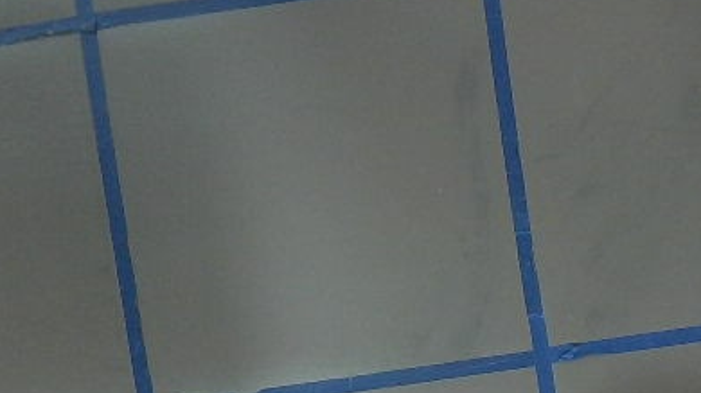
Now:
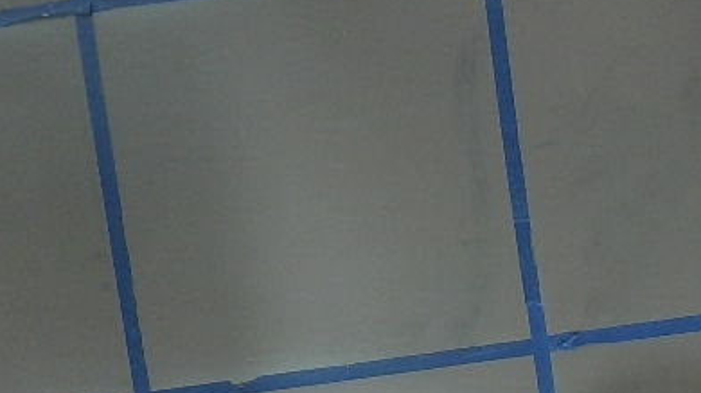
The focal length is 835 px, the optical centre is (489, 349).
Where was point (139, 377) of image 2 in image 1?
[143, 391]
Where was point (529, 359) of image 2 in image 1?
[530, 371]
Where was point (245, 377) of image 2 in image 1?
[248, 390]
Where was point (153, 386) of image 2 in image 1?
out of view
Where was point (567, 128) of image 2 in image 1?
[567, 141]
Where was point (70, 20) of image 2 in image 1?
[75, 38]
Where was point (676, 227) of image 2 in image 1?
[677, 238]
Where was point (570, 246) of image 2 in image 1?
[571, 258]
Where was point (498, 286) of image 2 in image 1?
[500, 298]
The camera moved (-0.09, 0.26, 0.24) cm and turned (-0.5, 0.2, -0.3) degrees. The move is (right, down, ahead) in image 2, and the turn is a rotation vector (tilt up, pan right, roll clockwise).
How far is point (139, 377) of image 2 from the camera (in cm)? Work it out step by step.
Same point in image 1: (143, 391)
Lens distortion: small
Without the rotation = (143, 391) rotated by (0.5, -0.2, 0.3) degrees = (140, 382)
Parallax in y = 382 - 377 = 5 px, too small to triangulate
Estimated depth ≈ 50.5 cm
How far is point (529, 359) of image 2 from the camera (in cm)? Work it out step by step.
Same point in image 1: (530, 371)
Lens distortion: small
Without the rotation = (530, 371) rotated by (0.5, -0.2, 0.3) degrees = (527, 364)
Parallax in y = 364 - 359 = 5 px, too small to triangulate
Estimated depth ≈ 50.7 cm
